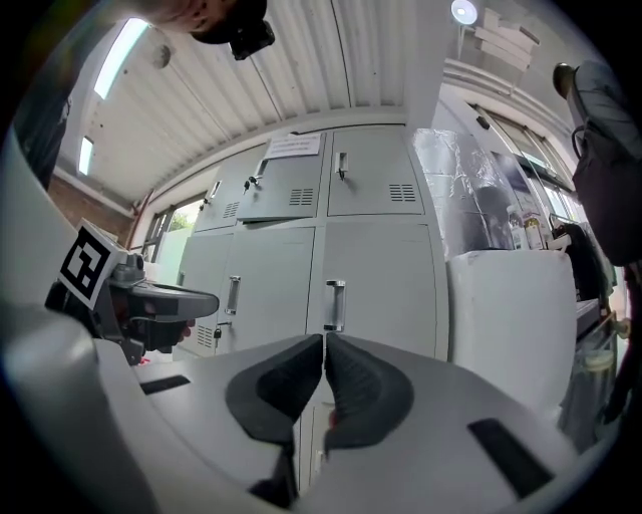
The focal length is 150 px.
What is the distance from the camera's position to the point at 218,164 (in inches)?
62.09

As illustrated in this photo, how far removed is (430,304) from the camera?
282mm

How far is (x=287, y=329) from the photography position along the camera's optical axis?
33.3 centimetres

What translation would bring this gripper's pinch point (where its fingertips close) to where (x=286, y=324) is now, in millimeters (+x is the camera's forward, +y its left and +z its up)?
(231, 82, -106)

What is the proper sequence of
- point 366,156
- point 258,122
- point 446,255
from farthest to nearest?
point 258,122 → point 366,156 → point 446,255

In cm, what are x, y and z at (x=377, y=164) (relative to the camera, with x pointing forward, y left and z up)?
(42.5, -17.2, 29.9)

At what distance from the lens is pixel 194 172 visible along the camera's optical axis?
5.543 ft

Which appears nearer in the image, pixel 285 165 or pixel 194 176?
pixel 285 165

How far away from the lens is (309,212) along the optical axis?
1.367 feet

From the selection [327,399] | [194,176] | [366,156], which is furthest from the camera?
[194,176]

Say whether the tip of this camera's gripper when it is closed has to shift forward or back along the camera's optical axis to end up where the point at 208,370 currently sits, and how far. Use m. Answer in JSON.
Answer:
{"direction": "back", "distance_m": 0.063}

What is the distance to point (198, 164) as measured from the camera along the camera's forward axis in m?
1.561

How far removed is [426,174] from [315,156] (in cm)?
38.9

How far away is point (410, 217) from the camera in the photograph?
1.150ft

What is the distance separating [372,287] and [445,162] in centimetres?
57.1

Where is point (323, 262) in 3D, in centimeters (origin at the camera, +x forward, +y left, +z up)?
(36.5, 0.1, -1.1)

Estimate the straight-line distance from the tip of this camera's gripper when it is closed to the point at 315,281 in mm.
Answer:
249

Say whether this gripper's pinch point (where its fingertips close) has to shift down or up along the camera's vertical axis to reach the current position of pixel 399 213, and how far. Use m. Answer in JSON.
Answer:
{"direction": "up", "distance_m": 0.168}

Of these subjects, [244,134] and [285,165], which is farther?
[244,134]

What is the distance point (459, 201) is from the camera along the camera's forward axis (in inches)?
14.92

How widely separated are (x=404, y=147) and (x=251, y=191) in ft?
1.832

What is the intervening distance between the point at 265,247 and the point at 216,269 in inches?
7.82

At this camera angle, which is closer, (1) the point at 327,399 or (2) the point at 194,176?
(1) the point at 327,399

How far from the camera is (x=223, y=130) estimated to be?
4.336 feet

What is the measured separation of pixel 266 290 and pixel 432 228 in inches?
17.83

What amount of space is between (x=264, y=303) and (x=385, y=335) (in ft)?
0.971

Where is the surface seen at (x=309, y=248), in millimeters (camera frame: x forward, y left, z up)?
(384, 36, 24)
